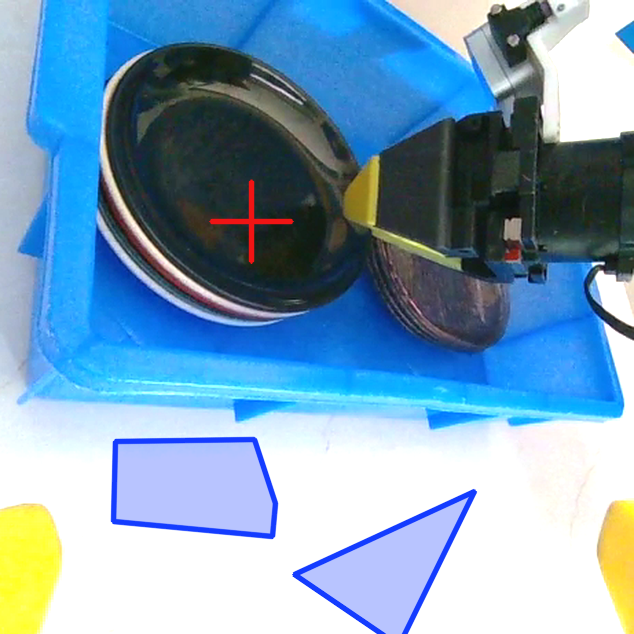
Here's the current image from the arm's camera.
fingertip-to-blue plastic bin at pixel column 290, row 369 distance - 3.9 in
